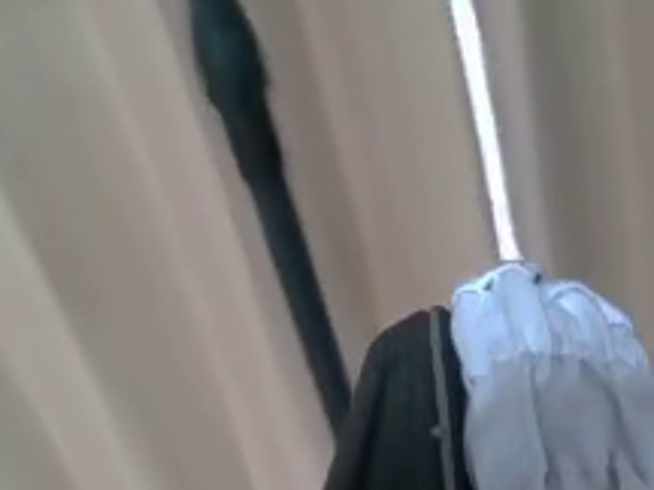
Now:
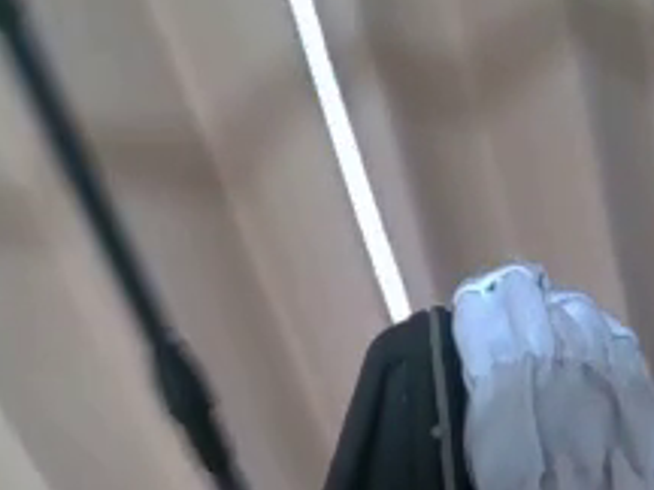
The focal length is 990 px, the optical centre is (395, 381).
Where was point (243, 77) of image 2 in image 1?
out of view
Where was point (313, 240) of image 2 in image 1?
out of view
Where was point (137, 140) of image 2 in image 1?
out of view
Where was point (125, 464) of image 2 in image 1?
[143, 271]
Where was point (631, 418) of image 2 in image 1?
on the gripper
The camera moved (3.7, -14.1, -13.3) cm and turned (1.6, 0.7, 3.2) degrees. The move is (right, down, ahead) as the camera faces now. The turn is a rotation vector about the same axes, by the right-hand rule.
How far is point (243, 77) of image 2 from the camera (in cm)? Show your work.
Same point in image 1: out of view, so can't triangulate
Estimated depth ≈ 77.2 cm
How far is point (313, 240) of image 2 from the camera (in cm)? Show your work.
Same point in image 1: out of view, so can't triangulate
Estimated depth ≈ 86.3 cm
